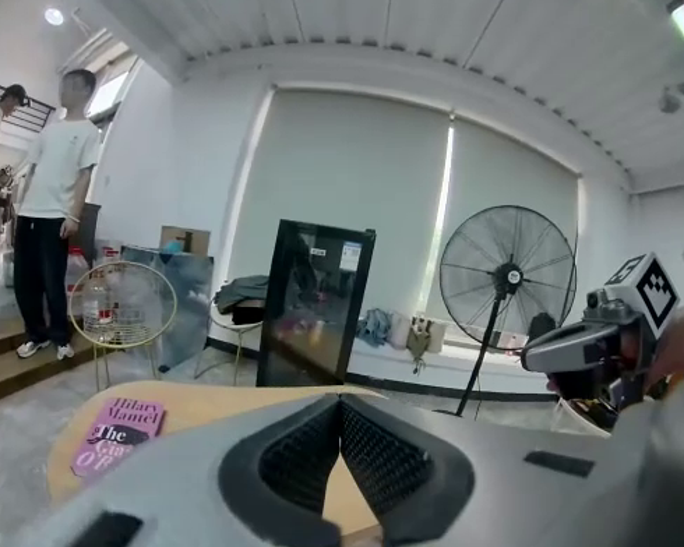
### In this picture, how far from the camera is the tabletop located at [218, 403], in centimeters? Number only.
50

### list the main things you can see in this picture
book, table, fan, black glass-door cabinet, wire chair, people, window blinds, gripper

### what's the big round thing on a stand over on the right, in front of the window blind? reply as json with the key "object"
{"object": "fan"}

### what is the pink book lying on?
a wooden table

